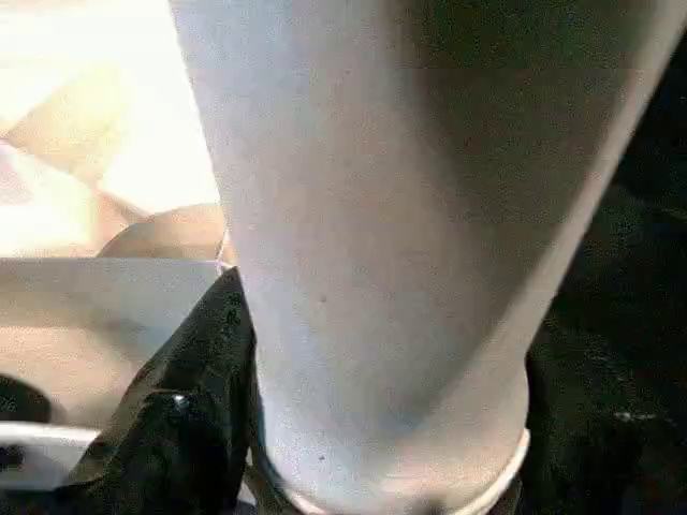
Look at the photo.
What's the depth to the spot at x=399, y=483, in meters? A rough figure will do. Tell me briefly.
From the viewpoint of this photo, the spot at x=399, y=483 is 0.08 m away.
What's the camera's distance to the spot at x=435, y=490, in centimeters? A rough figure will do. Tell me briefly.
In this image, the depth of the spot at x=435, y=490 is roughly 8 cm.
